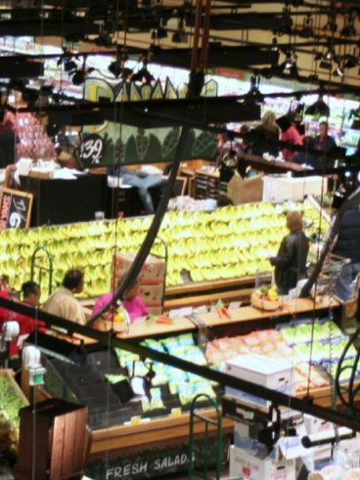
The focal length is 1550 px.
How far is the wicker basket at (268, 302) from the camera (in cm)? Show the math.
Opposite edges: (250, 300), (282, 305)
True size: about 28.5 cm
Size in pixels = sqrt((282 - 250)^2 + (305 - 300)^2) = 32 px
Depth = focal length * true size / size in pixels = 1550 * 28.5 / 32 = 1380.5 cm
